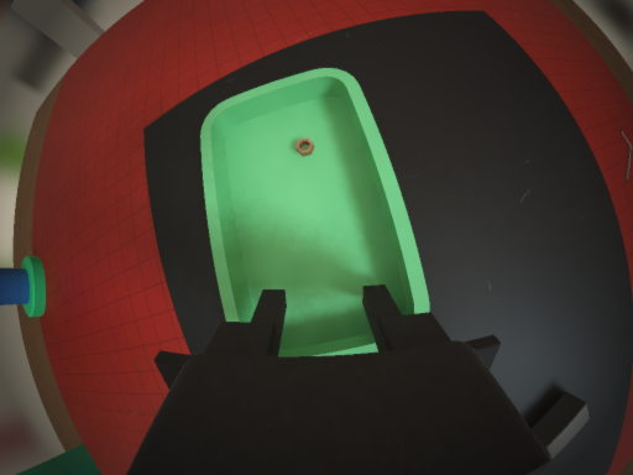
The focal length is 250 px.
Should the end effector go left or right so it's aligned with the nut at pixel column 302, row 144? Left.
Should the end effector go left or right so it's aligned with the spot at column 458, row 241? Right.
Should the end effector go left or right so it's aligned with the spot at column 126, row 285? Left.
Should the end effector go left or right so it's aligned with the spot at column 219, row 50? Left.
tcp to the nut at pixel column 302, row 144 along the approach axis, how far 1.7 inches.
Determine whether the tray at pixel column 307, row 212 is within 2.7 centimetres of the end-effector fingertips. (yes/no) No.
